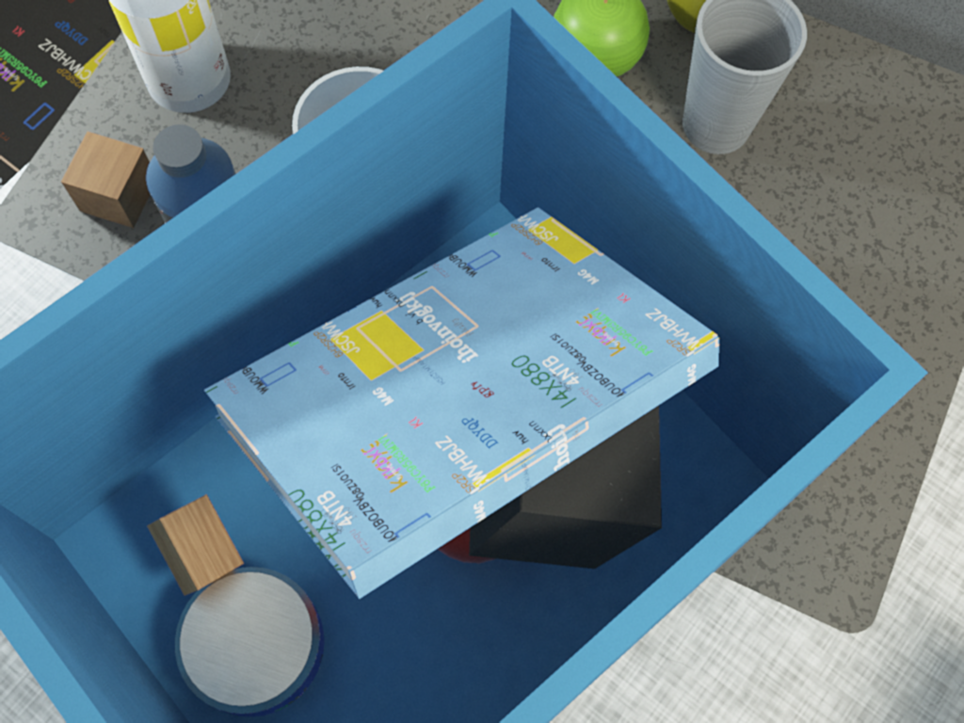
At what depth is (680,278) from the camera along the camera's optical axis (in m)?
0.683

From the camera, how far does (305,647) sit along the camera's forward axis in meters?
0.691

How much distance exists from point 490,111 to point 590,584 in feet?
0.984

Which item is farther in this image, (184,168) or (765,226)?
(184,168)

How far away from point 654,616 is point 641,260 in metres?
0.257

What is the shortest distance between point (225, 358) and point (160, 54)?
0.749 ft

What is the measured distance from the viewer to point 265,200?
609 millimetres

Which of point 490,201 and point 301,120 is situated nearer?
point 301,120

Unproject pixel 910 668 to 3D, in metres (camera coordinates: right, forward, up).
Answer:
(0.266, 0.730, -0.191)

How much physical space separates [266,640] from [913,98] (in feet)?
1.981

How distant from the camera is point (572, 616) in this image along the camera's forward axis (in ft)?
2.409

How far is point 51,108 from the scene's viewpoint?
167.8 centimetres

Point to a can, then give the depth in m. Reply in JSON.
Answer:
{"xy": [249, 642], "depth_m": 0.691}

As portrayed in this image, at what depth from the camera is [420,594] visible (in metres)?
0.738

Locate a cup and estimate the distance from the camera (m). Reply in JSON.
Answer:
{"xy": [729, 89], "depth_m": 0.771}

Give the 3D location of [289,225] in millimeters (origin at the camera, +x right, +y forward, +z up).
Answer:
(-106, 648, 75)

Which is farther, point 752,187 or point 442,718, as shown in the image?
point 752,187

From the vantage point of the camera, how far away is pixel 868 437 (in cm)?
78.2

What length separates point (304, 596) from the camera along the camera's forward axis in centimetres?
70.4
